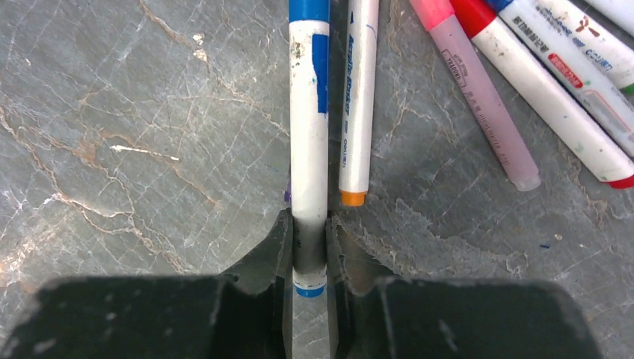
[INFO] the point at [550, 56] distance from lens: 4.9 inches
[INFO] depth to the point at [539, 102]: 5.3 inches
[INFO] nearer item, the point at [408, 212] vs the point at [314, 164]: the point at [314, 164]
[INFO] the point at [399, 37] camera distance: 5.5 inches
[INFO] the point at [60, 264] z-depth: 6.5 inches
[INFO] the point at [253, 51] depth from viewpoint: 5.7 inches
